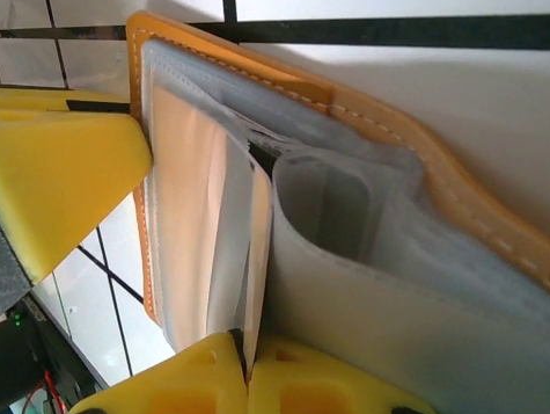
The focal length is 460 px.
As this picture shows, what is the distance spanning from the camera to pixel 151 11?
0.351 feet

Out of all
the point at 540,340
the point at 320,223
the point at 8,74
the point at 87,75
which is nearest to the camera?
the point at 540,340

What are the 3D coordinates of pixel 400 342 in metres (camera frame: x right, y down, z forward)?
(0.017, 0.019, 0.067)

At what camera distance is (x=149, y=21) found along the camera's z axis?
10.2 cm

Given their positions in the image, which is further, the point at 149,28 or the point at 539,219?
the point at 149,28

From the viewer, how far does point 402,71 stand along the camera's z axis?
0.067m

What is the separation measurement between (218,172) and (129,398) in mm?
43

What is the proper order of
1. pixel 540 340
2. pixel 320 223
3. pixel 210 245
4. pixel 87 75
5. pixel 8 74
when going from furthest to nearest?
pixel 8 74 > pixel 87 75 > pixel 210 245 > pixel 320 223 > pixel 540 340

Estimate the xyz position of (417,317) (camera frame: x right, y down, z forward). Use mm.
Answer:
(19, 15, 64)

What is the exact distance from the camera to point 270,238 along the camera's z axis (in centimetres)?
7.5

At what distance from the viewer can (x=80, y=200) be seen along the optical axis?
99 millimetres

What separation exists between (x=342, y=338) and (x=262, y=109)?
0.133 feet

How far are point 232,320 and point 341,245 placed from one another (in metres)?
0.035

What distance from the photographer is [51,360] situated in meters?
0.333

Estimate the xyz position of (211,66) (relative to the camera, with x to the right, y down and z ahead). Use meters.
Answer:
(-0.012, -0.027, 0.088)

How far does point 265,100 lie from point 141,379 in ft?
0.166

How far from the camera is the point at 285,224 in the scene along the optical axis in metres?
0.071

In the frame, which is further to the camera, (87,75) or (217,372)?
(87,75)

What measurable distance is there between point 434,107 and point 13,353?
36.5 centimetres

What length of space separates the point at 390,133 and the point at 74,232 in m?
0.070

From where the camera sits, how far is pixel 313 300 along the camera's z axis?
2.89 inches

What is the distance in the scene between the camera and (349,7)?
0.069 m

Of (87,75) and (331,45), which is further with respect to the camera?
(87,75)
